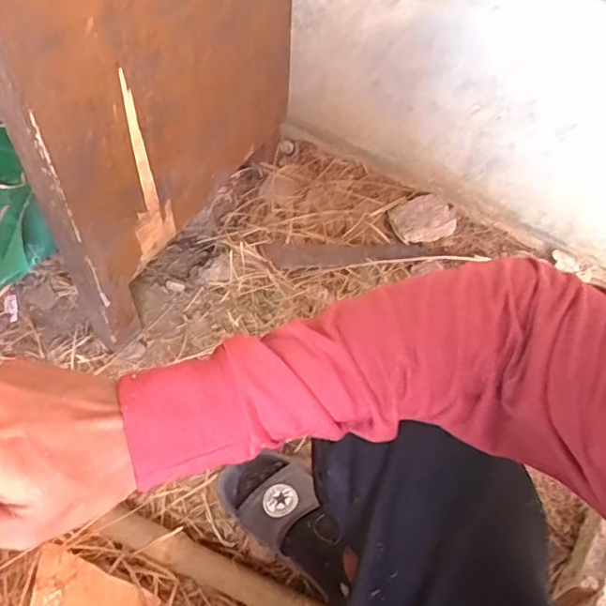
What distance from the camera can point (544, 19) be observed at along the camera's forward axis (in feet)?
2.23

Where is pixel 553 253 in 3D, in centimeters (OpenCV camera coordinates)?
(43.1, -8.5, 97.1)

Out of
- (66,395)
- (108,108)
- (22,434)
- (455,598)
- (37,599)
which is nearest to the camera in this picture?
(22,434)

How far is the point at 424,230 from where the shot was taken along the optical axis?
98.5cm

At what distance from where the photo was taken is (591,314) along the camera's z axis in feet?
0.94

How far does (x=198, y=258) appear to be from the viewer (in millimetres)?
1024

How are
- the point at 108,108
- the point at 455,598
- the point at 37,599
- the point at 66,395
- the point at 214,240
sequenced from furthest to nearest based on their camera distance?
the point at 214,240
the point at 37,599
the point at 108,108
the point at 455,598
the point at 66,395

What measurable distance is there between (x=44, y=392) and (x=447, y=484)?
238 mm

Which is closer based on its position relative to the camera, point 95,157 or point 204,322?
point 95,157

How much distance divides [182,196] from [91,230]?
17.8cm

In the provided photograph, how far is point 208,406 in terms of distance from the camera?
282 millimetres

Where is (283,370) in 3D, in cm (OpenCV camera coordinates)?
(-1.0, 3.5, 29.4)

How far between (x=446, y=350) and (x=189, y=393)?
0.13m

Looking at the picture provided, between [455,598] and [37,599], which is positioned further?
[37,599]

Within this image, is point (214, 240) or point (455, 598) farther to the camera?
point (214, 240)

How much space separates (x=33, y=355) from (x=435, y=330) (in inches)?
30.13

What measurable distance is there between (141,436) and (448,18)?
730 millimetres

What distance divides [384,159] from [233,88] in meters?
0.34

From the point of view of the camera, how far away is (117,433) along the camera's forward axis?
0.884 feet

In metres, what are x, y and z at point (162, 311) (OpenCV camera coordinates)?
(-0.230, 0.015, 0.929)

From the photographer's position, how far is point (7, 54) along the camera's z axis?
1.572 feet

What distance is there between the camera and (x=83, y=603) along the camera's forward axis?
2.260ft

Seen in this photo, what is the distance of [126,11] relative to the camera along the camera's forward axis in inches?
22.61
